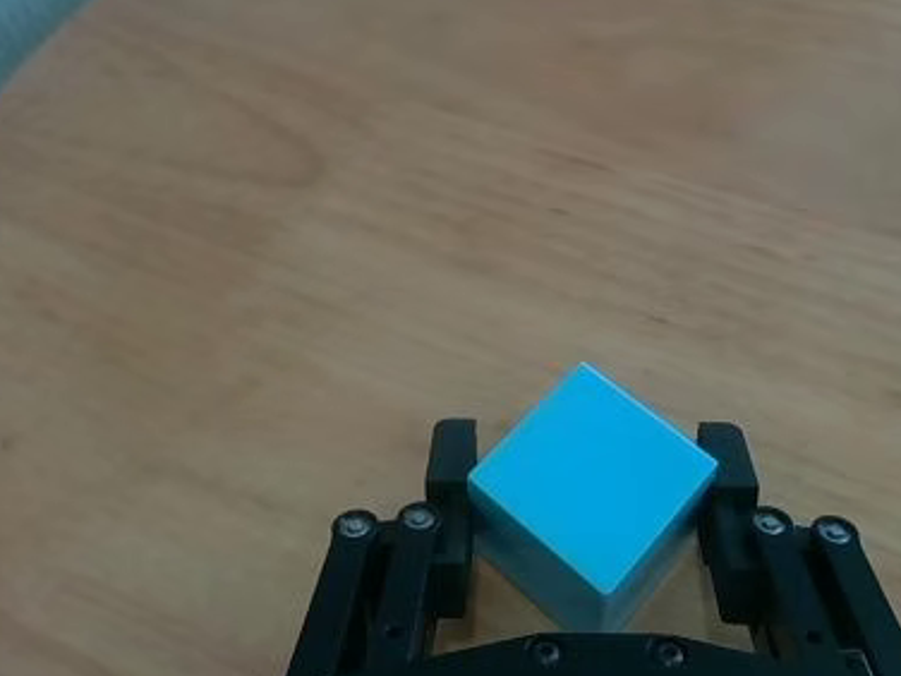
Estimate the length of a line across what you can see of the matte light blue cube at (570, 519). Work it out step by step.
True size: about 3.9 cm
Edge pixels: (518, 585), (654, 415)
Apparent size = sqrt((654 - 518)^2 + (585 - 415)^2) = 218 px
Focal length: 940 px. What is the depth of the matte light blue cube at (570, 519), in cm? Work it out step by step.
Depth = focal length * true size / apparent size = 940 * 3.9 / 218 = 16.8 cm
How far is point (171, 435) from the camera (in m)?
0.198
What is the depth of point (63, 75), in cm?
27.6
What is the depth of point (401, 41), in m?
0.277
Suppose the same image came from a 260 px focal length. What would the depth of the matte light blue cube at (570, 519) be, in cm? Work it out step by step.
Depth = focal length * true size / apparent size = 260 * 3.9 / 218 = 4.7 cm
